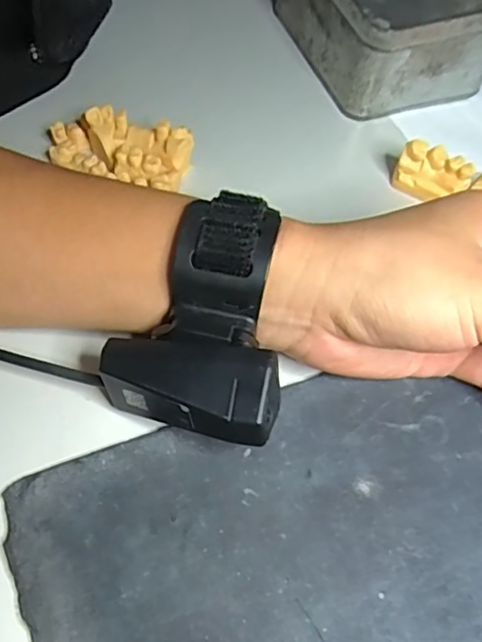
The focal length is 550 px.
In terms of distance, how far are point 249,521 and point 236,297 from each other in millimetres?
89

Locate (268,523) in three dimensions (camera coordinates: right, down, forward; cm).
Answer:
(1.1, 8.1, 21.2)

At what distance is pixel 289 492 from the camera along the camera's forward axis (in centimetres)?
22.1

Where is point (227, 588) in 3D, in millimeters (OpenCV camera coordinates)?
(-4, 102, 196)

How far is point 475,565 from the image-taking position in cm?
21.3

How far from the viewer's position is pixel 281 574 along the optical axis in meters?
0.201

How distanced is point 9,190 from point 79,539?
0.140 m

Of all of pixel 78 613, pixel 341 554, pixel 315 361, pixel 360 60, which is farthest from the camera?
pixel 360 60

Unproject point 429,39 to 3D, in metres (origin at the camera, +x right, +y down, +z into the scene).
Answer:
(0.097, -0.145, 0.338)

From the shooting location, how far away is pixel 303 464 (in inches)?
9.03

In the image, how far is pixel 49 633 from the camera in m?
0.177

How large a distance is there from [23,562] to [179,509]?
0.064 meters

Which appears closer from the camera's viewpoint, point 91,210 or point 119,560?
point 119,560

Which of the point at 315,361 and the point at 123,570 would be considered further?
the point at 315,361

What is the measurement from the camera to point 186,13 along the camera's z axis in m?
0.498

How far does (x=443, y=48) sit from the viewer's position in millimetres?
346

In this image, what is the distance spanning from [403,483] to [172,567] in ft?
0.335

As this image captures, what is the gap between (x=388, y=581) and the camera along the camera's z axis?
205 mm

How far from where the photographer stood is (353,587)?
7.96 inches

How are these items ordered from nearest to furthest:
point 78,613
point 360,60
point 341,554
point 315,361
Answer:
point 78,613, point 341,554, point 315,361, point 360,60

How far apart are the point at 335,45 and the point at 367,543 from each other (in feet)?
0.940

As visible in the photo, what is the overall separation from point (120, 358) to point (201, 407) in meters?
0.042
